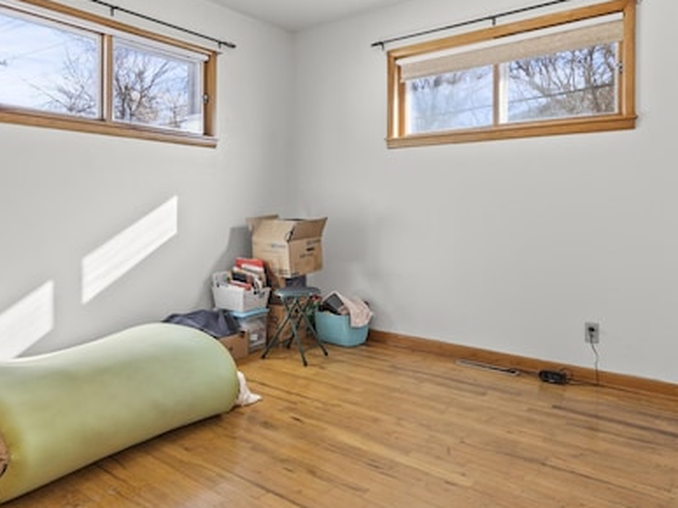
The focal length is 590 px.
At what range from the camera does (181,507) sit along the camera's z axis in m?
2.21

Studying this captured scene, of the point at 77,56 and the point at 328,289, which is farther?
the point at 328,289

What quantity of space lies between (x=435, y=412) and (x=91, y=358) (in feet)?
5.51

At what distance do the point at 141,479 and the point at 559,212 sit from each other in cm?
266

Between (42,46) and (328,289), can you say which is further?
(328,289)

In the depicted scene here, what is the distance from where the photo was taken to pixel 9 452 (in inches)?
84.7

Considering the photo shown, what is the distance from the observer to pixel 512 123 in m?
3.72

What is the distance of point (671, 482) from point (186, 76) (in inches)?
143

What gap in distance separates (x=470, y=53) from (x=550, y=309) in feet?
5.65

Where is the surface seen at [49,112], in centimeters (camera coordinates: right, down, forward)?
(-162, -79, 323)

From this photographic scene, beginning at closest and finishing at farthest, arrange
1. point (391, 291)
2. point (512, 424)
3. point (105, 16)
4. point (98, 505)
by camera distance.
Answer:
point (98, 505) → point (512, 424) → point (105, 16) → point (391, 291)

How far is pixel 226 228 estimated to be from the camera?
14.2ft

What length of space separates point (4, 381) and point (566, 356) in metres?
2.94

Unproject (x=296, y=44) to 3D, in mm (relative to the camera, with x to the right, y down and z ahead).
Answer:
(-351, -1750, 4799)

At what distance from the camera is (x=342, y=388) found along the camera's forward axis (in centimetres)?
341

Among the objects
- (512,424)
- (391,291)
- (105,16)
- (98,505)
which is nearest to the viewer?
(98,505)

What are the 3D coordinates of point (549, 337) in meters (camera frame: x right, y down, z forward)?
(1.27, 0.50, 3.63)

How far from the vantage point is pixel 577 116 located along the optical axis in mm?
3492

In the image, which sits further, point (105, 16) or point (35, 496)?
point (105, 16)

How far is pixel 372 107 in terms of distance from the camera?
4.33m

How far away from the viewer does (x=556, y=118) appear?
11.8 feet

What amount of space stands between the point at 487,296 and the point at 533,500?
1.73 metres

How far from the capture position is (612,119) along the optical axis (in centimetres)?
330
